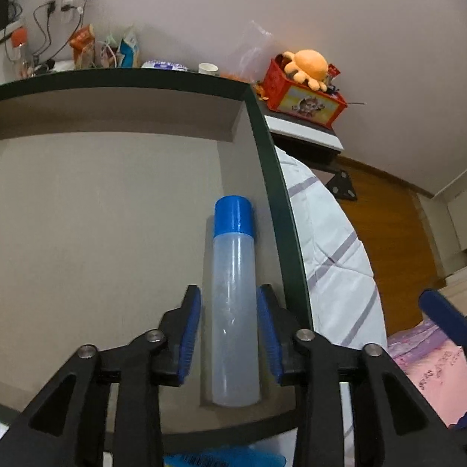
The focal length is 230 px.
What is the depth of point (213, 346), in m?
0.11
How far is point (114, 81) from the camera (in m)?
0.14
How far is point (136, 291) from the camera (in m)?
0.13
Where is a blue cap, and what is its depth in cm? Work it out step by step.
Pixel: (233, 213)
Edges: (214, 216), (252, 216)
Span in the image = 252 - 214 = 38 px
Real span ≈ 2.3 cm
Distance = focal length · real span / span in the image = 230 · 2.3 / 38 = 13.9 cm
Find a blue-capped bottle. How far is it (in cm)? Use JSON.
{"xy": [235, 366], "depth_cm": 9.9}
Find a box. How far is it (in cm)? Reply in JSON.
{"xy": [291, 98], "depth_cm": 76.5}
